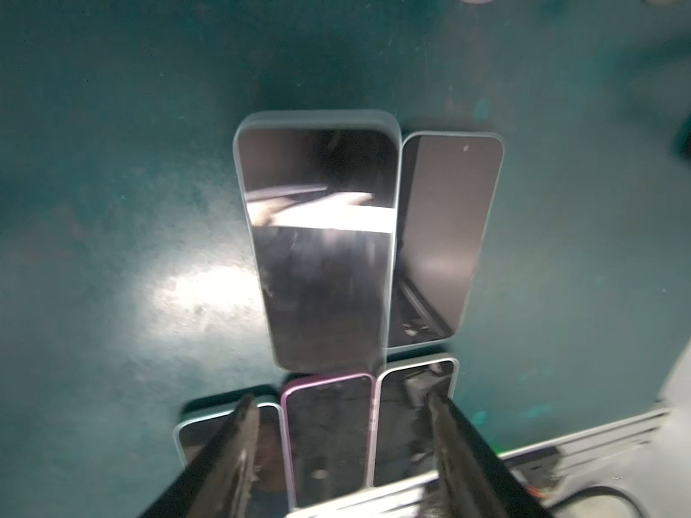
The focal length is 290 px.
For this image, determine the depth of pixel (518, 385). Pixel (518, 385) sits about 30.6 cm away.
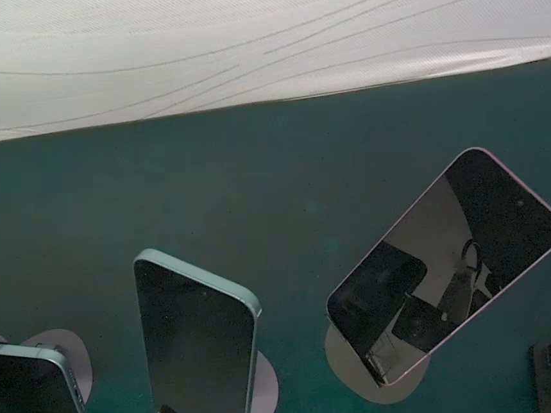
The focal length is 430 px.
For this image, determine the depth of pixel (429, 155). Pixel (429, 155) sits about 45.0 cm away.
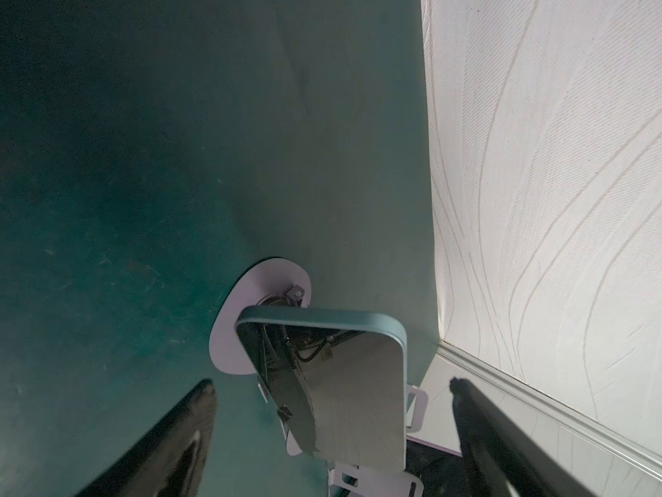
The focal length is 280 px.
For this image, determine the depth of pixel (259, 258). Pixel (259, 258) sits about 18.6 cm away.
